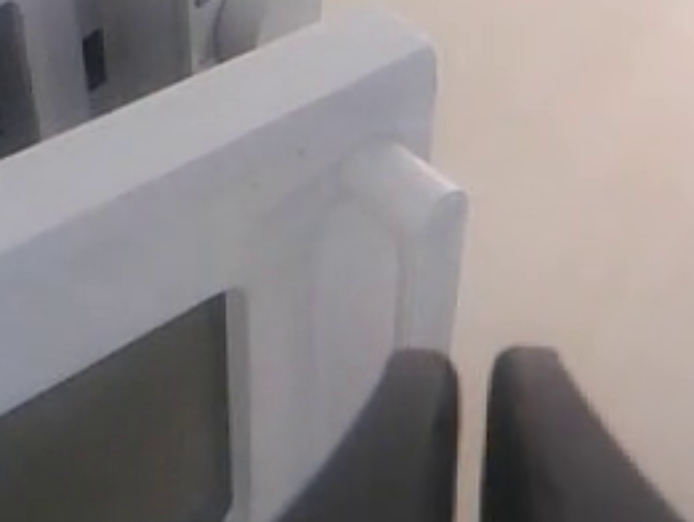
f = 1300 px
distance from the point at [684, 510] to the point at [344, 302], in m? roughly 0.233 meters
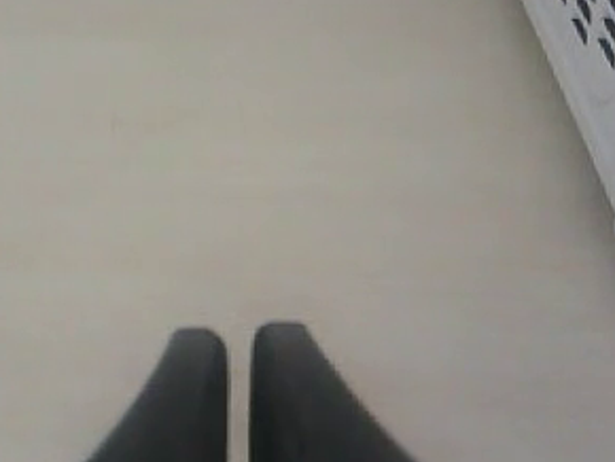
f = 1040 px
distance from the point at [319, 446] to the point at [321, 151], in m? roughly 0.417 meters
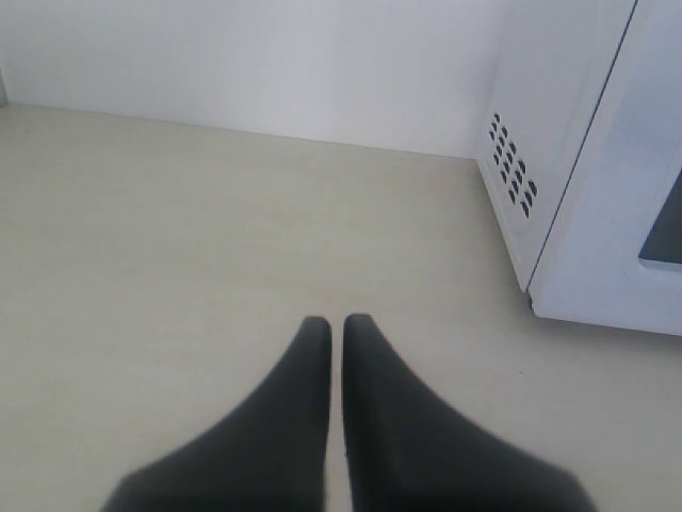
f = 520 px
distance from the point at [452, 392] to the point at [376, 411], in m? roughly 0.306 meters
